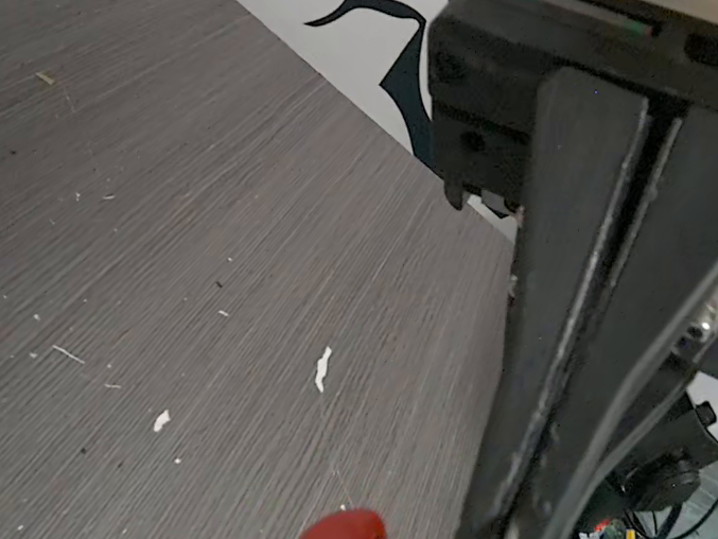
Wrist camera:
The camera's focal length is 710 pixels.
how far away is the point at x=696, y=191 from the camera in this shot
Use cm.
Answer:
10.5
whether the point at x=685, y=266 is farther from the viewer than the point at x=79, y=383
Write 1 for yes and 0 for no.
Answer:
0
Between the point at x=584, y=437 and the point at x=227, y=494, which is nearer the lens?
Answer:
point at x=584, y=437
Compute the depth of the point at x=601, y=340 in camera coordinates. Use cm.
Answer:
10.2
i need the depth for the point at x=125, y=112
Use cm.
Answer:
53.6
